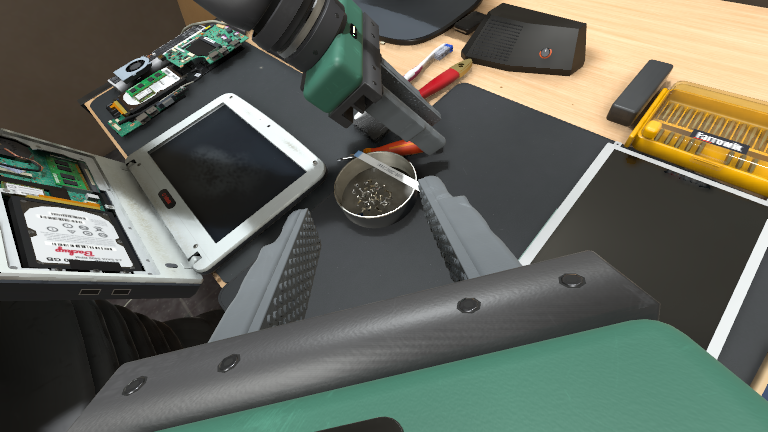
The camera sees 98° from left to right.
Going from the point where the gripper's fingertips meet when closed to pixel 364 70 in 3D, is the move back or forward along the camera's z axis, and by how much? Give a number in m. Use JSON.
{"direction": "forward", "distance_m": 0.084}

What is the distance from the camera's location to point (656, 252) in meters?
0.285

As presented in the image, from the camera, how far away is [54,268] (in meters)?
0.260

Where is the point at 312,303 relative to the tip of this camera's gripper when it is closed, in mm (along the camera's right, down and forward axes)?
(-59, 84, 134)

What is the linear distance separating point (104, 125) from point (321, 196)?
1.454 ft

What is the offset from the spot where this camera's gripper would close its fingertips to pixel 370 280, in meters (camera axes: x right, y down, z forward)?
(-0.004, 0.063, 0.137)

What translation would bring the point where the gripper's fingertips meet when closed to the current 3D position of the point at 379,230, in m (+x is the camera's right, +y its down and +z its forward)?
(0.004, 0.017, 0.166)

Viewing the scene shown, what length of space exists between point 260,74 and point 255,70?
1.9cm

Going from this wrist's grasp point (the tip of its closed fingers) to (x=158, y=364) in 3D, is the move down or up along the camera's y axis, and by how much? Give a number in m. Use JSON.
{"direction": "down", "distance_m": 0.034}

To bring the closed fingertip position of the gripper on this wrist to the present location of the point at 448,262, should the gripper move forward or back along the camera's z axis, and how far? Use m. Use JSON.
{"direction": "back", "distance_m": 0.053}

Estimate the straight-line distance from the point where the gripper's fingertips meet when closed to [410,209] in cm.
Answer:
17.1

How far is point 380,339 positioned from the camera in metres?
0.065

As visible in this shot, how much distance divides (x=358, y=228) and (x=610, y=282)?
0.991ft

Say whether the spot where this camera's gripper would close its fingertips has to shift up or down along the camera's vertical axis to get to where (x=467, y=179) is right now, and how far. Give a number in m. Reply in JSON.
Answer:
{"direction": "up", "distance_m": 0.038}

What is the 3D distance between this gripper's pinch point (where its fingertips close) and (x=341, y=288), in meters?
0.158

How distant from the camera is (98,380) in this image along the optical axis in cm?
32.8

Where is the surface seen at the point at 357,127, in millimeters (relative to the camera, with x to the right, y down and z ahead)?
(-34, -115, 439)

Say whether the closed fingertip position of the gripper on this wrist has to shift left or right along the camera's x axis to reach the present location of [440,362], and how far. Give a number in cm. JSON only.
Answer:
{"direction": "right", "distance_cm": 1.8}

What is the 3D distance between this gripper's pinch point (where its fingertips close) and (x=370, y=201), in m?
0.188

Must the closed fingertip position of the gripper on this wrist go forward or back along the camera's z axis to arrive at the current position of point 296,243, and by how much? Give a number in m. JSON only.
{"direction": "back", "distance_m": 0.038}
